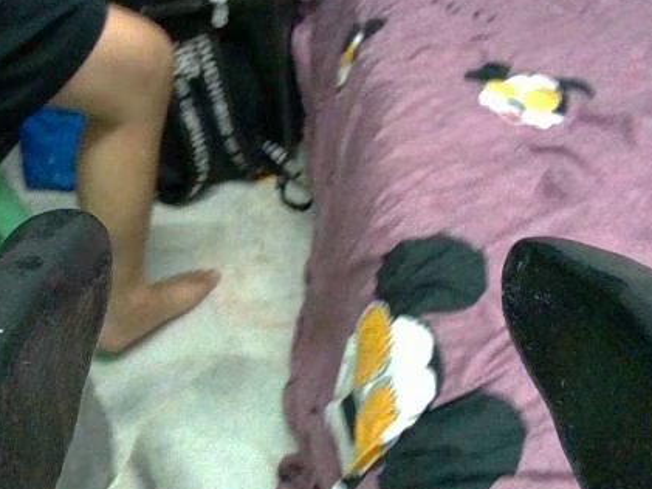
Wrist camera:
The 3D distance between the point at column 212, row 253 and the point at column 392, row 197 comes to 0.60 m.
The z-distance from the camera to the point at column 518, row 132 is 0.66 m.
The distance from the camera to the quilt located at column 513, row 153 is 0.63 m.
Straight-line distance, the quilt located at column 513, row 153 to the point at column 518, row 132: 0.04 m.
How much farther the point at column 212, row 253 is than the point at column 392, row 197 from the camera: 0.54 m.
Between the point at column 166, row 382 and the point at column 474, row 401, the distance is 0.63 m.
